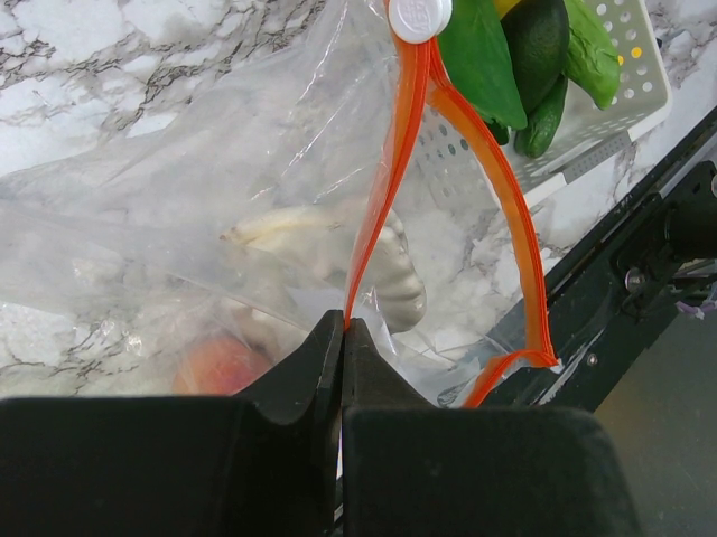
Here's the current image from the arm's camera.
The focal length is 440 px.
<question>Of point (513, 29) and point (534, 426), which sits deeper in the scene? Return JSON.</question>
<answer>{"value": "point (513, 29)"}</answer>
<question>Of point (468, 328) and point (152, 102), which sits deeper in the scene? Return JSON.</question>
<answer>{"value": "point (468, 328)"}</answer>
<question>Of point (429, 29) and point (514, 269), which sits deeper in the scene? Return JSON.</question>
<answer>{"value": "point (514, 269)"}</answer>
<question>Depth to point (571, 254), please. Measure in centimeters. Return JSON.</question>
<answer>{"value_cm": 43.4}</answer>
